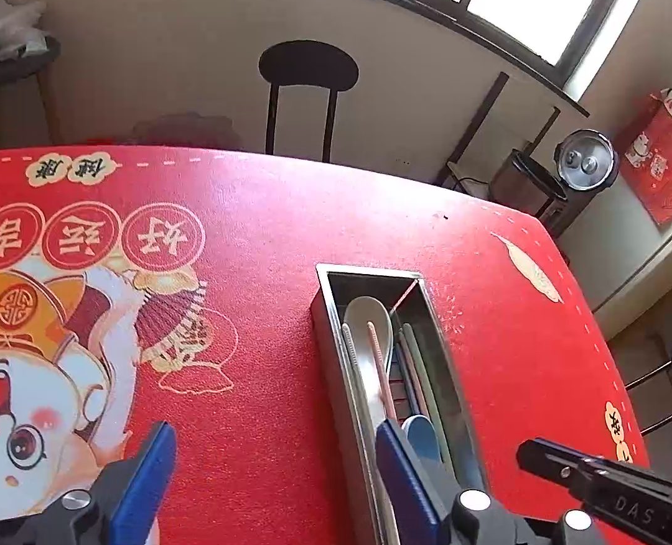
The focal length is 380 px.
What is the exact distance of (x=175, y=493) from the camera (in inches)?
7.10

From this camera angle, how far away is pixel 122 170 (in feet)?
1.095

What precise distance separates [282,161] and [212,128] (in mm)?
786

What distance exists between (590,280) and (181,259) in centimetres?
183.7

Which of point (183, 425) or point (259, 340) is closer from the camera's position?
point (183, 425)

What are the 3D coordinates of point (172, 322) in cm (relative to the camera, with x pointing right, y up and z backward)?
(-11.5, -3.4, -25.2)

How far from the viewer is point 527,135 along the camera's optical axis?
138.0 cm

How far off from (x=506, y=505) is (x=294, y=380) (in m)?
0.211

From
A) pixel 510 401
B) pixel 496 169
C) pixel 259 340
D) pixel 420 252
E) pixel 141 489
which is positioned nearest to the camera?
pixel 141 489

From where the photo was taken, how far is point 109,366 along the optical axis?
213mm

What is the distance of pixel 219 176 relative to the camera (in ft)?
1.230

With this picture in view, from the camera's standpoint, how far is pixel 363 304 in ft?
0.966

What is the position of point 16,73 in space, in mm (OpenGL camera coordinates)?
(-644, 472, -525)

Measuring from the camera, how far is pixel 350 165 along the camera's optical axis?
1.352 m

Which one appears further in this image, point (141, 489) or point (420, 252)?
point (420, 252)

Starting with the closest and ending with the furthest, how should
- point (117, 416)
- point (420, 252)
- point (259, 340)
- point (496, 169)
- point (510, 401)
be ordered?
1. point (117, 416)
2. point (259, 340)
3. point (510, 401)
4. point (420, 252)
5. point (496, 169)

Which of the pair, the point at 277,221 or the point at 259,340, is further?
the point at 277,221

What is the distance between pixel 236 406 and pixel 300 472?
60 mm

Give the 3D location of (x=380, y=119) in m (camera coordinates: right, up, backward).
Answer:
(0.162, 0.518, -1.219)

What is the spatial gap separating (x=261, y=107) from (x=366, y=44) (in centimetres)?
37.5

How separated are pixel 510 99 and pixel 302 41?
89.6 centimetres

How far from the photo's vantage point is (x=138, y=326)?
0.786ft

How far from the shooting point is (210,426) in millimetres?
216
